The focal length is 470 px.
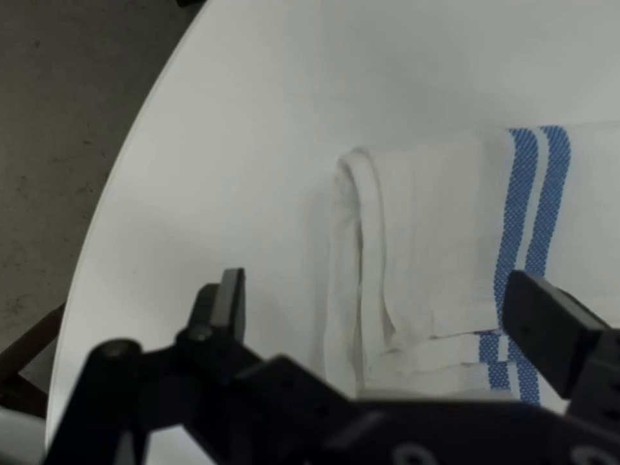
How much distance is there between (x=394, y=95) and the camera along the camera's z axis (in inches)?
8.92

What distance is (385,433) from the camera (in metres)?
0.078

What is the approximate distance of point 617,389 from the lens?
96 millimetres

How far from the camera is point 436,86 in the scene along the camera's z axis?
0.744 ft

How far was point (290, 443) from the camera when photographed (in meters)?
0.085

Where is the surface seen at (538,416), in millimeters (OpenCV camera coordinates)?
(45, 36, 96)

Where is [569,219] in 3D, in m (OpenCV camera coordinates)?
(0.126, -0.006, 0.239)

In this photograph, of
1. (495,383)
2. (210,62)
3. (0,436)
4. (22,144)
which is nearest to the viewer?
(210,62)

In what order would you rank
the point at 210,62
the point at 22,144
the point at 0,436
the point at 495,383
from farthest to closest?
the point at 22,144 → the point at 0,436 → the point at 495,383 → the point at 210,62

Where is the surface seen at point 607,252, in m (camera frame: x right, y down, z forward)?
(0.146, 0.010, 0.242)

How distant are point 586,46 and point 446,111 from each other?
0.070 metres

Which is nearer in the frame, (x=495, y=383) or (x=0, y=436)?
(x=495, y=383)

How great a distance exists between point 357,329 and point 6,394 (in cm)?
57.9

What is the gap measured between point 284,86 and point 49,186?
905mm

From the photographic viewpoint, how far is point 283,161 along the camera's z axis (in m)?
0.229

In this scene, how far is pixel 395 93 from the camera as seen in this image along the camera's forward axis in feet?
0.743

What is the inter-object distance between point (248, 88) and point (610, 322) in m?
0.214

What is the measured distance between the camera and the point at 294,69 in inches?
8.77

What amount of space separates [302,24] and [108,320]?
17.4 cm

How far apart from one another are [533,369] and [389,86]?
15.9cm

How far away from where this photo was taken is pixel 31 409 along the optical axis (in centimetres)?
61.4

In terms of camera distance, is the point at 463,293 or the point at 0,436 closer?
the point at 463,293
